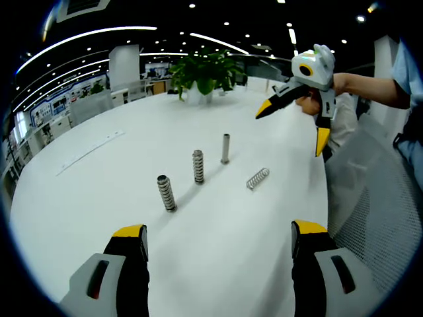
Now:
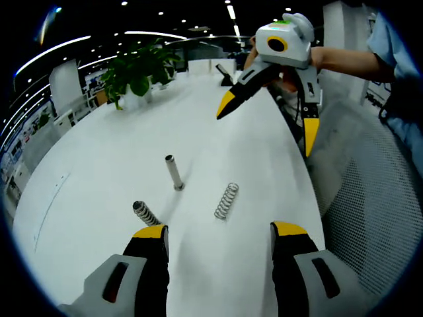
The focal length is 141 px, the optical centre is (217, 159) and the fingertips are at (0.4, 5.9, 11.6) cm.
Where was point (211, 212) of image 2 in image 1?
[244, 181]
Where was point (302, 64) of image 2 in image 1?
[323, 87]
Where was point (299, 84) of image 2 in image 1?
[321, 103]
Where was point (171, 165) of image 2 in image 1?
[226, 141]
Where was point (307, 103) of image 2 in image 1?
[322, 117]
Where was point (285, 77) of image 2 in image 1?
[313, 96]
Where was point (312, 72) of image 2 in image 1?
[331, 94]
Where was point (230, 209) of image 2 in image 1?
[258, 184]
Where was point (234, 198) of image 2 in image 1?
[263, 179]
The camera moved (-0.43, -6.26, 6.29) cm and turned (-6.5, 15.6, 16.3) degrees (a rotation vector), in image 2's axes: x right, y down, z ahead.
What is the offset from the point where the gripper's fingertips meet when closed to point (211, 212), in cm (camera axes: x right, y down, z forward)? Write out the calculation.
Same point in image 1: (244, 181)
Lens distortion: small
Corrected for the turn = (244, 181) rotated by (6.5, -15.6, -16.3) degrees = (208, 162)
Disparity in y = 162 - 212 = -50 px
Pixels from centre = 162 - 159 = 3 px
Depth = (focal length × move down - pixels from centre × move ahead) / disparity = (141 × (-6.26) - 3 × 6.29) / (-50) = (-882.66 - 18.87) / (-50) = -901.53 / (-50) = 18.0 cm
Right of the camera ≈ -0.8 cm
Down from the camera ≈ 7.1 cm
From the fingertips = (right, down, depth) - fingertips = (-0.8, 7.1, 18.0) - (0.4, 5.9, 11.6) = (-1.2, 1.2, 6.4) cm
Between the fingers? no
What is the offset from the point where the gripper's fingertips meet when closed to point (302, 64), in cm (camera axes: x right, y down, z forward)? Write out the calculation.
Same point in image 1: (323, 87)
Lens distortion: too large to triangulate
Depth by eye ≈ 13.2 cm
Right of the camera ≈ 11.6 cm
Down from the camera ≈ -13.1 cm
From the fingertips = (right, down, depth) - fingertips = (11.6, -13.1, 13.2) - (0.4, 5.9, 11.6) = (11.2, -19.0, 1.6) cm
Between the fingers? no
